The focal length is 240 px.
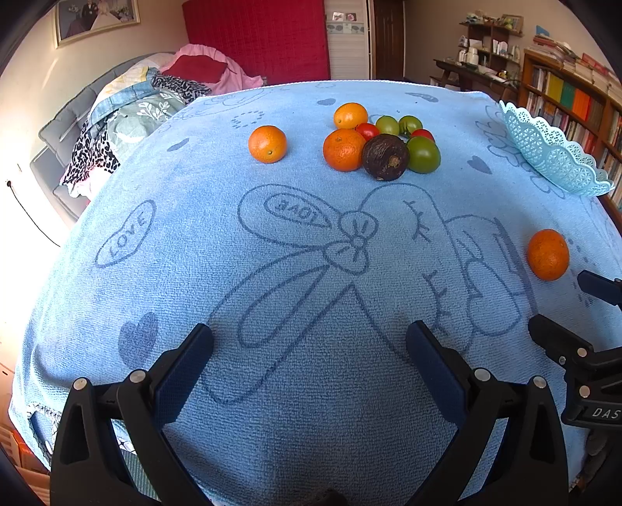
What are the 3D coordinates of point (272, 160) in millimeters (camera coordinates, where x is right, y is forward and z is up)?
(-33, 203, 88)

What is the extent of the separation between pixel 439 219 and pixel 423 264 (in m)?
0.046

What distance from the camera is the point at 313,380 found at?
0.099 m

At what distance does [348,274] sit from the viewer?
5.29 inches

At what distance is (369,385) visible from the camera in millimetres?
96

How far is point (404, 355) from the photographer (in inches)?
4.05

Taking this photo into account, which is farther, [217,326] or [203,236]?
[203,236]

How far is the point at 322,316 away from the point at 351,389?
0.040 m

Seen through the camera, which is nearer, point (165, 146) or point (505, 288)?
point (505, 288)

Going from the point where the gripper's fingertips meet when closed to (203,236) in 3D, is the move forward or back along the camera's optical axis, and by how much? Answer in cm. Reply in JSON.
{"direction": "forward", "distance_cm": 2.6}

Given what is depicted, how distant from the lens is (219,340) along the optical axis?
111 millimetres

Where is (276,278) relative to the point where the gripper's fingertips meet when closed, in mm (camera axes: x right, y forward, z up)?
(-18, 4, 23)

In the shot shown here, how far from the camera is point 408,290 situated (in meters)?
0.125

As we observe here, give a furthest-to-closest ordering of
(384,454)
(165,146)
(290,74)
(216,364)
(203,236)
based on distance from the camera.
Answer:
(290,74), (165,146), (203,236), (216,364), (384,454)

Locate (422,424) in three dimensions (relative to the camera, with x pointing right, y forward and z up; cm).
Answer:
(5.2, 8.0, -7.6)

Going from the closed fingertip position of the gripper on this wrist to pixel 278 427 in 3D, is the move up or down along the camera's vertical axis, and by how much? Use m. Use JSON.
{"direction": "down", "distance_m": 0.040}

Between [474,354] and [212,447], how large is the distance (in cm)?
13.8

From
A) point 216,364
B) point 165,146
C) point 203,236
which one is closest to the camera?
point 216,364

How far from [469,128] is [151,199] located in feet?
1.414

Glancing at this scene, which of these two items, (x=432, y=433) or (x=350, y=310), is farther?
(x=350, y=310)

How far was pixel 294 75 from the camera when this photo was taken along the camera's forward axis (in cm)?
233.6

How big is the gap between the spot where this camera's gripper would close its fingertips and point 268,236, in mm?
60

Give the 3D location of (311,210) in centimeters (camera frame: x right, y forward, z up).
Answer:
(0.2, 16.9, 3.3)

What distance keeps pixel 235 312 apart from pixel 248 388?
41 mm

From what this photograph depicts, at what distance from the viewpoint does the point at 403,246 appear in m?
0.144

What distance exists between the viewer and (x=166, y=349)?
0.106 meters

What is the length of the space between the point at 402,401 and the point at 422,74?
4847 millimetres
